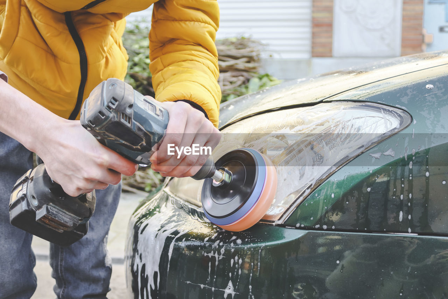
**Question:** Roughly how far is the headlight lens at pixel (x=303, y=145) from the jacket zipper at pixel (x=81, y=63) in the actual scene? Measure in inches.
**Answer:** 18.7 inches

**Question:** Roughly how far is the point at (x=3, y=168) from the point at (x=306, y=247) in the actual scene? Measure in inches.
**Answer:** 25.7 inches

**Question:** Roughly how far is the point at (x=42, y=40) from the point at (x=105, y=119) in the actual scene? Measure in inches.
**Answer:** 13.1 inches

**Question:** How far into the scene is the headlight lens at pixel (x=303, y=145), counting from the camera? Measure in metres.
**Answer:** Estimated at 1.120 metres.

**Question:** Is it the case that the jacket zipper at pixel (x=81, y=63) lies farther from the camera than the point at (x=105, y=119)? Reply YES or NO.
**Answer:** YES

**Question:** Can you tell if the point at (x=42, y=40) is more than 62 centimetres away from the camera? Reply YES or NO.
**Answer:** YES

